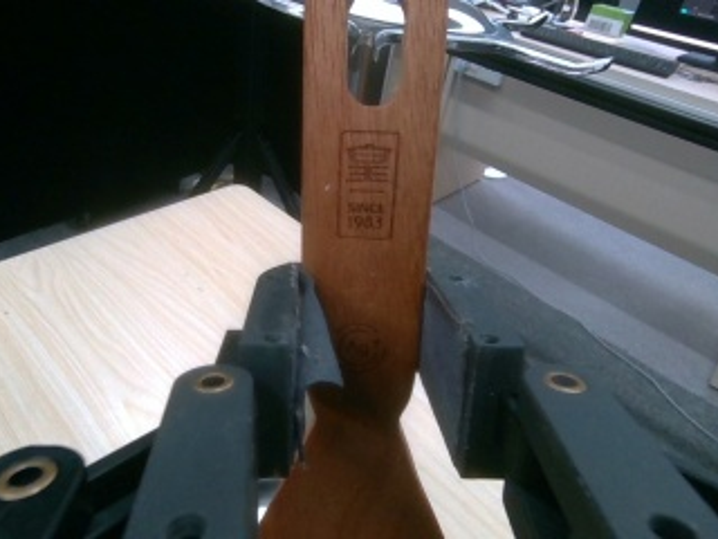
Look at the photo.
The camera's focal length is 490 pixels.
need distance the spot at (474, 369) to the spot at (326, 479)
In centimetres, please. Just about 4.4 centimetres.
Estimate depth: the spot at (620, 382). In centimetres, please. The depth is 152.0 centimetres.
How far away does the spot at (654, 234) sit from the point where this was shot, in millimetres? Maybe 1500 millimetres.
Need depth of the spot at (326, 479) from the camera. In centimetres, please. Its depth is about 10.0 centimetres.
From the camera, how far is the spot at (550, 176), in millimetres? I'd estimate 1637 millimetres.
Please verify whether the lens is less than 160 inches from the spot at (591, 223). Yes.
